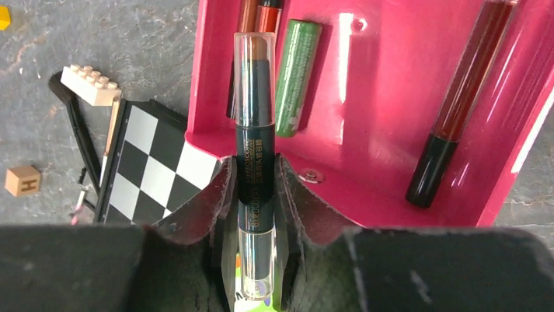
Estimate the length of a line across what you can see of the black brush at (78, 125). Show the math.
Actual size ≈ 13.3 cm
Edge pixels: (55, 74), (99, 173)
Apparent size = √((99 − 55)² + (173 − 74)²) = 108 px
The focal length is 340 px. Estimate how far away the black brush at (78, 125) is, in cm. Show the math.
Distance from the camera = focal length × actual size ÷ apparent size = 340 × 13.3 ÷ 108 = 41.9 cm
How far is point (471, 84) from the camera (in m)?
0.15
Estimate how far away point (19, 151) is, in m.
0.49
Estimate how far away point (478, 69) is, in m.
0.15
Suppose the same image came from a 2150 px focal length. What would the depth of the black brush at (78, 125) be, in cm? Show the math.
Distance from the camera = focal length × actual size ÷ apparent size = 2150 × 13.3 ÷ 108 = 264.8 cm
